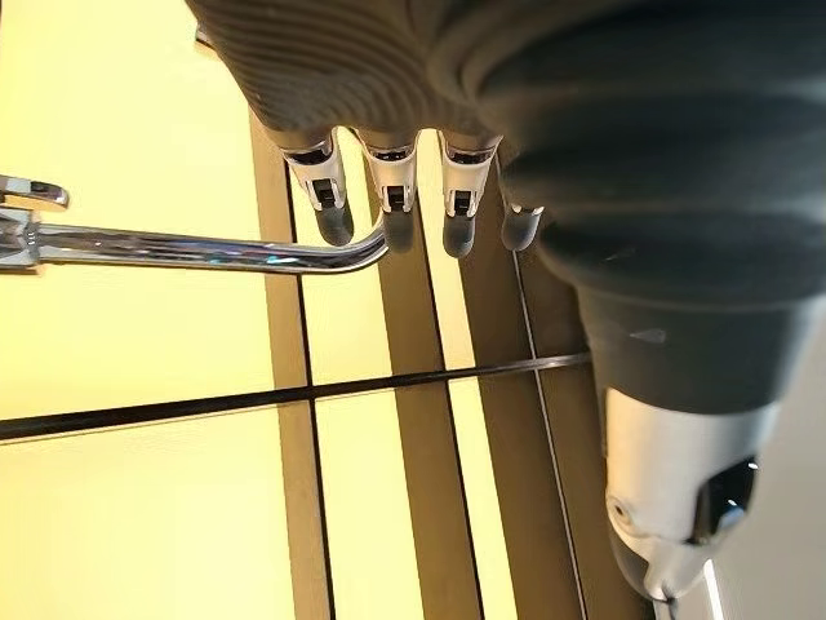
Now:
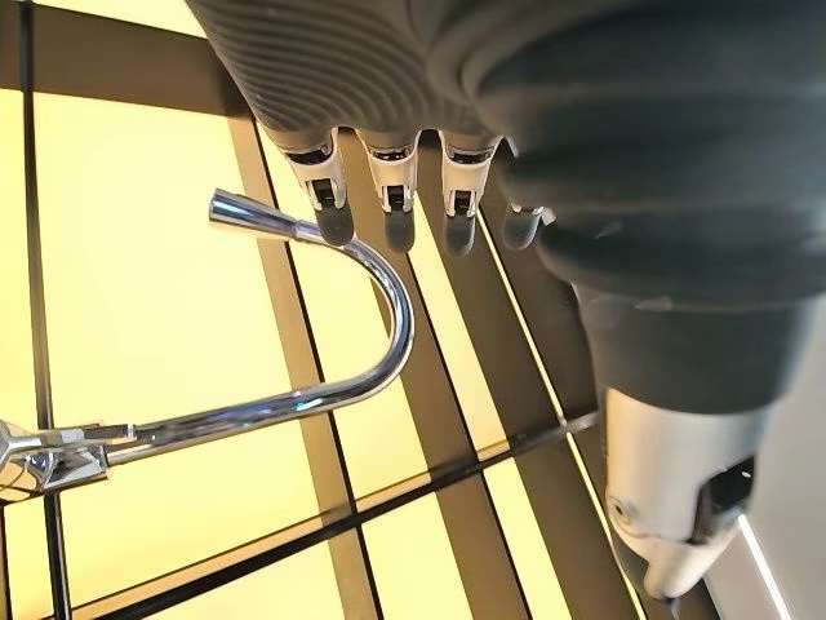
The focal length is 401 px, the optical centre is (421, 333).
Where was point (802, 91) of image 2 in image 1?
on the gripper
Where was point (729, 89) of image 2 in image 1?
on the gripper
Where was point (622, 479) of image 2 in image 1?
on the gripper
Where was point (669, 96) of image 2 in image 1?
on the gripper
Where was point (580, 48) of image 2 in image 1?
on the gripper
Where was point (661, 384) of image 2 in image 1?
on the gripper
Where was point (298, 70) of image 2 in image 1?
on the gripper
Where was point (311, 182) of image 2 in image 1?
on the gripper
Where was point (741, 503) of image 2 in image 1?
on the gripper
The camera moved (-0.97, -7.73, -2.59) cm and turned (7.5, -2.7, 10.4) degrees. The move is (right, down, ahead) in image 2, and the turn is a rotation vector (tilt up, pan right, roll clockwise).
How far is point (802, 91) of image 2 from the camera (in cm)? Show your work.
In image 1: it moves with the camera, so can't triangulate
Depth ≈ 4.6 cm
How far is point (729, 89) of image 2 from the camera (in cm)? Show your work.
In image 1: it moves with the camera, so can't triangulate
Depth ≈ 4.7 cm
